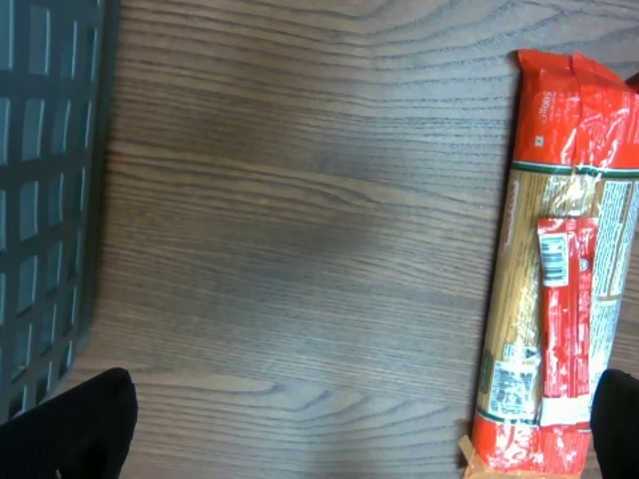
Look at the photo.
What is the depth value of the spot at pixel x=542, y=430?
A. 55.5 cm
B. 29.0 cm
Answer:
B
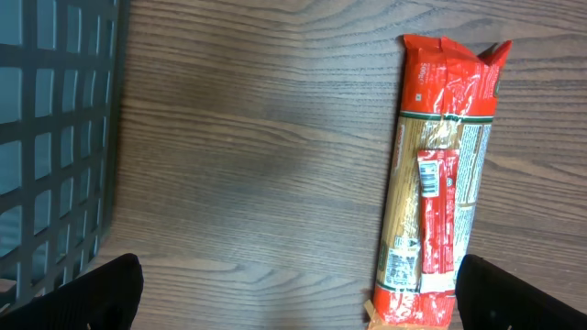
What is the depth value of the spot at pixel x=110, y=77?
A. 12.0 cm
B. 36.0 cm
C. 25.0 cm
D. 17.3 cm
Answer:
C
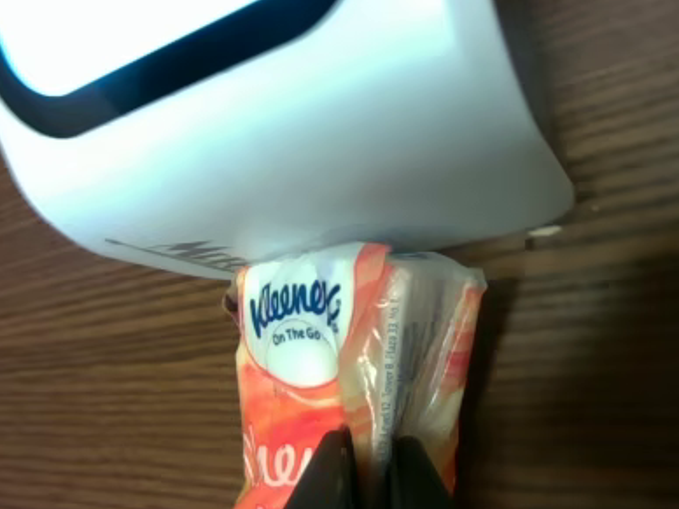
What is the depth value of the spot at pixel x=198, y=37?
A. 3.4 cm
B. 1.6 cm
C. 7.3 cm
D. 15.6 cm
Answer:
C
